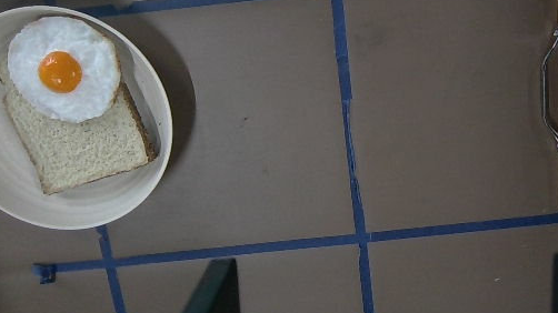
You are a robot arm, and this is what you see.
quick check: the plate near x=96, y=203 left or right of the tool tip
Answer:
Easy: left.
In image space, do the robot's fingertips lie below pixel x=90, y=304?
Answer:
No.
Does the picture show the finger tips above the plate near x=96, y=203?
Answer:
No.
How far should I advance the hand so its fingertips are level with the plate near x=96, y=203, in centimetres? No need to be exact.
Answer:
The plate near x=96, y=203 is 30 cm ahead.
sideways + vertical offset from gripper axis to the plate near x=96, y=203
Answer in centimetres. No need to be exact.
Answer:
It's 25 cm left and 9 cm down.
